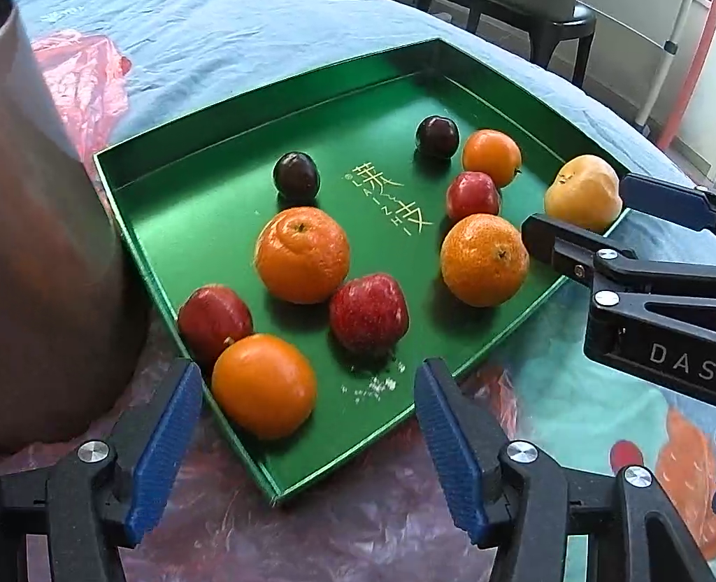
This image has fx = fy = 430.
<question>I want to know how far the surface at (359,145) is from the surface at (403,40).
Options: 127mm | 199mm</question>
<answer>199mm</answer>
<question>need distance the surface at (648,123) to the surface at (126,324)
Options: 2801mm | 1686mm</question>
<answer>1686mm</answer>
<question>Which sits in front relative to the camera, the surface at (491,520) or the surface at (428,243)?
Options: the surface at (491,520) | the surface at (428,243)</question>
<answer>the surface at (491,520)</answer>
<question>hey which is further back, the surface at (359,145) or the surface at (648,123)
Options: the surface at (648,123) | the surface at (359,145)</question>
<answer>the surface at (648,123)</answer>
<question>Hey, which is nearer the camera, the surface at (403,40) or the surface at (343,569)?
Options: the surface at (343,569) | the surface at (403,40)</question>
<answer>the surface at (343,569)</answer>
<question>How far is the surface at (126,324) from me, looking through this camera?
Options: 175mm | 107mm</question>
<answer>175mm</answer>
